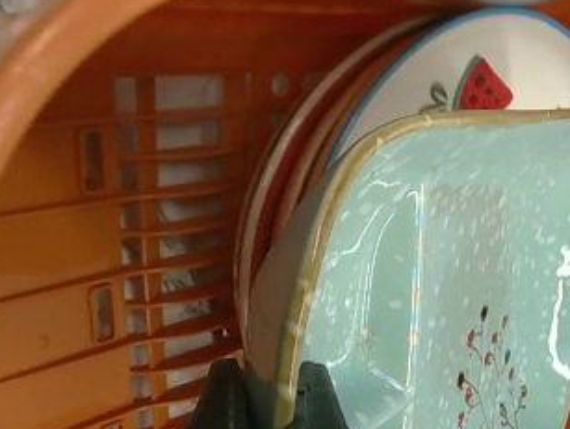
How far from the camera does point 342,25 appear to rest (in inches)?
12.31

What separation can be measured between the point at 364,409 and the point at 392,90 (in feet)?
0.48

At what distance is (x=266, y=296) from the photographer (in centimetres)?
12.6

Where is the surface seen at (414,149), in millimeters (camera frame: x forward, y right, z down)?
(161, 29, -14)

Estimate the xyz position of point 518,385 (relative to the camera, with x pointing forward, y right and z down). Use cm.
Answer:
(24.5, 8.1, 5.9)

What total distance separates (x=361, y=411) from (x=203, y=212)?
0.17 m

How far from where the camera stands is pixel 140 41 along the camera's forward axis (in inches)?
11.11

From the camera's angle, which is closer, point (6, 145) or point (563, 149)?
point (6, 145)

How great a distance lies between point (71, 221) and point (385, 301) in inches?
6.13

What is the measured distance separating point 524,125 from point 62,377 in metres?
0.20

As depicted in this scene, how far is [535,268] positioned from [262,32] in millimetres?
148

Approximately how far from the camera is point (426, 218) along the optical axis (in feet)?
0.60

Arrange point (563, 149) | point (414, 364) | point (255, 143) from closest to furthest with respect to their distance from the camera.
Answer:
point (414, 364)
point (563, 149)
point (255, 143)

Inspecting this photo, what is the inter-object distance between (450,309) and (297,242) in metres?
0.10

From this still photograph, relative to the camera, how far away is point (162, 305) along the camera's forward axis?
1.044 feet

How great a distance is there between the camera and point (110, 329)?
0.31 m

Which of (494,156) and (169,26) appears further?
(169,26)

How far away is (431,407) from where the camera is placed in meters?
0.20

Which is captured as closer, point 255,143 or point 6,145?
point 6,145

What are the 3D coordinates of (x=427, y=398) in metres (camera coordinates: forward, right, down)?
(0.201, 0.040, 0.052)

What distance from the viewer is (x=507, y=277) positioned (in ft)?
0.77

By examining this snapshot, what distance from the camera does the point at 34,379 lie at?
288 mm

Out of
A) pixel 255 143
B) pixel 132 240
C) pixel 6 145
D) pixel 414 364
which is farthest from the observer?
pixel 255 143
